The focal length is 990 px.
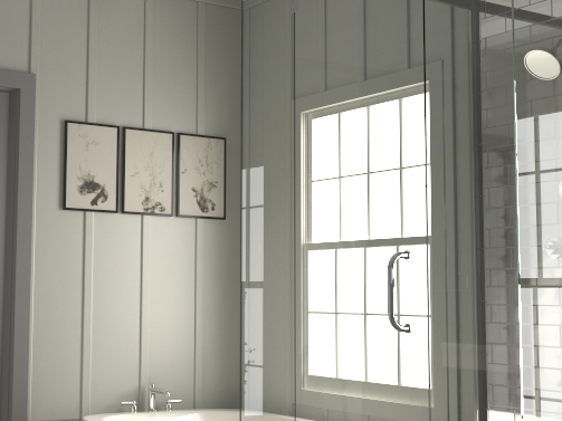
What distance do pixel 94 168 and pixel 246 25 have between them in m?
1.74

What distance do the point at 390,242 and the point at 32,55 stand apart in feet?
8.66

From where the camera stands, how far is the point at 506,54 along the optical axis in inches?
104

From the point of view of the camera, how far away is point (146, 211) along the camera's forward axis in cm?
520

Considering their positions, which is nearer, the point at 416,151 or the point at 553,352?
the point at 553,352

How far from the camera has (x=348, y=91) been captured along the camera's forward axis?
311 centimetres

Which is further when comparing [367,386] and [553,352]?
[367,386]

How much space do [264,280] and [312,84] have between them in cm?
69

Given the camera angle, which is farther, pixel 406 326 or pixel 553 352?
pixel 406 326

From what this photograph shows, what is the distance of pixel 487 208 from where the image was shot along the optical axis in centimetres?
265

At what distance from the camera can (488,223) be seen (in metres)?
2.65

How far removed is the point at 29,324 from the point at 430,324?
101 inches

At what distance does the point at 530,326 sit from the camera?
2.57 metres

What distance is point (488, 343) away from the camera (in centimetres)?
263

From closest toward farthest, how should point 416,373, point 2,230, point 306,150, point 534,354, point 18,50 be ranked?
point 534,354 < point 416,373 < point 306,150 < point 18,50 < point 2,230

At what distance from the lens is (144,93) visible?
5252 mm

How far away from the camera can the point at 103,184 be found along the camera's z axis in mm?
5053

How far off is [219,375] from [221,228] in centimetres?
81

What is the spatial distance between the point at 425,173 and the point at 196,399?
2.85m

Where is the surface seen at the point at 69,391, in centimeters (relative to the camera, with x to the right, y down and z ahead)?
(-106, 91, 487)

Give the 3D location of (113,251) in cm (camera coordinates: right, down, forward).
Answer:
(-87, 22, 508)

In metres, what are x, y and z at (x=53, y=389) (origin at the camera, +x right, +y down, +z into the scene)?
(-1.13, 0.89, 4.82)

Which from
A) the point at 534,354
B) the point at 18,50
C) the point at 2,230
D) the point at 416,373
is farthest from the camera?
the point at 2,230
